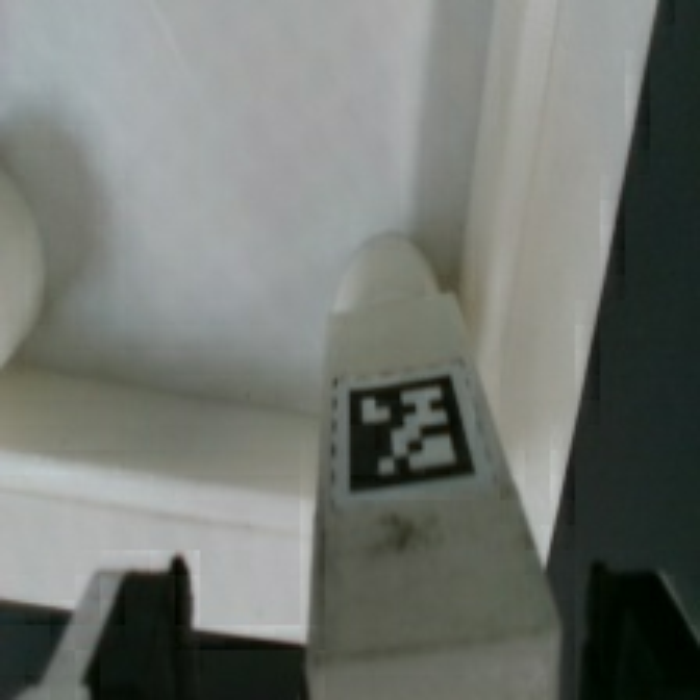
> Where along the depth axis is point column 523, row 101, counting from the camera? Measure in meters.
0.111 m
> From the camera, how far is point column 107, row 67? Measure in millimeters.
135 mm
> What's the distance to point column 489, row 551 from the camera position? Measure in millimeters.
70 mm
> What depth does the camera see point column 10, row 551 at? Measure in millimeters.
138 mm
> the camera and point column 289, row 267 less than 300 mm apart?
Yes
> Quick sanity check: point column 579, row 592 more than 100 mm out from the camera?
Yes
